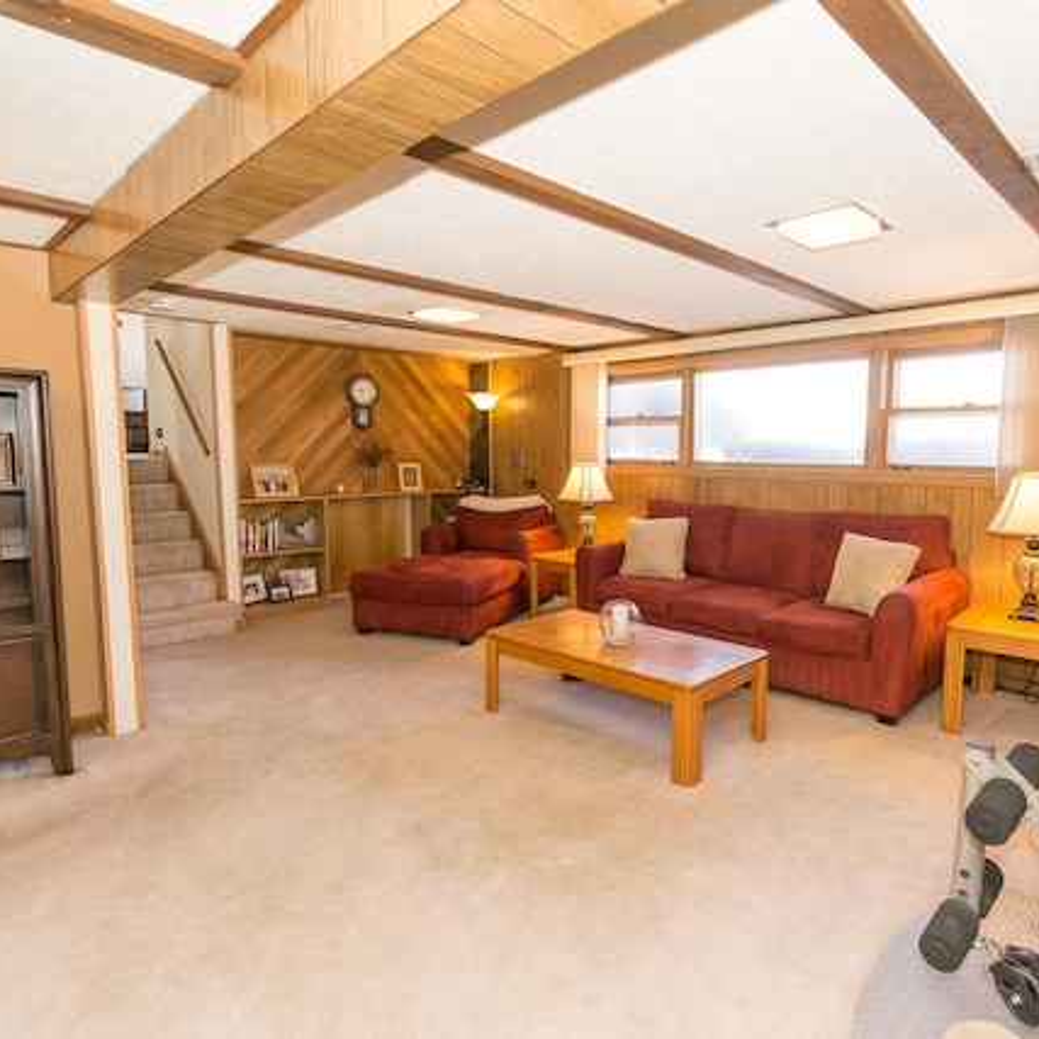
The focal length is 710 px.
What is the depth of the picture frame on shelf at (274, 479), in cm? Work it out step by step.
Endpoints: (250, 481), (297, 481)
Physical size ≈ 37.3 cm
Size in pixels = 297 − 250 = 47 px
Distance from the camera = focal length × physical size / size in pixels = 710 × 37.3 / 47 = 563.5 cm
